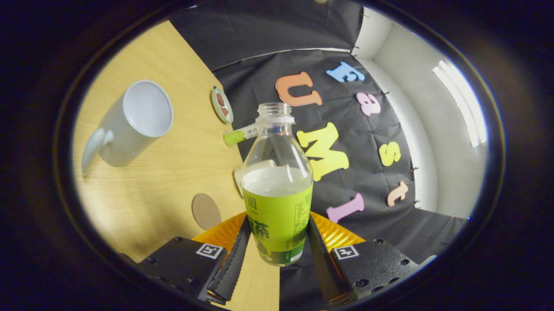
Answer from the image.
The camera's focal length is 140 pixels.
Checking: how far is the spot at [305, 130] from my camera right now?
Estimated at 33.2 in.

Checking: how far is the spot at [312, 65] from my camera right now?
Estimated at 34.6 in.

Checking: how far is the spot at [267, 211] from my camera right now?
Estimated at 3.7 in.

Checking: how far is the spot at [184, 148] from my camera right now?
Estimated at 11.2 in.

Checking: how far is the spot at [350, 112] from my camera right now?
Estimated at 34.1 in.

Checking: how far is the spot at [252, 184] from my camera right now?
Estimated at 3.8 in.

